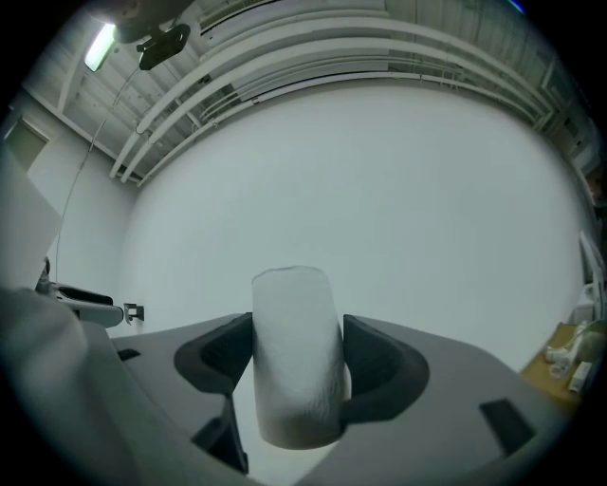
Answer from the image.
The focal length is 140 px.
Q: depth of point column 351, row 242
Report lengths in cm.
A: The distance from the camera to point column 351, row 242 is 41.3cm.
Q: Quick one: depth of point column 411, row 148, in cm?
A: In this image, the depth of point column 411, row 148 is roughly 46.4cm.
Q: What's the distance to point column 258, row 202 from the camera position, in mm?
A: Looking through the camera, point column 258, row 202 is about 552mm away.
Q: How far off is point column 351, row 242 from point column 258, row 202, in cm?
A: The direct distance between point column 258, row 202 and point column 351, row 242 works out to 38.5cm.
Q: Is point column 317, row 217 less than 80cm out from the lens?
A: Yes.
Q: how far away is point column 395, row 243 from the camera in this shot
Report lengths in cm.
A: Point column 395, row 243 has a depth from the camera of 38.0cm.
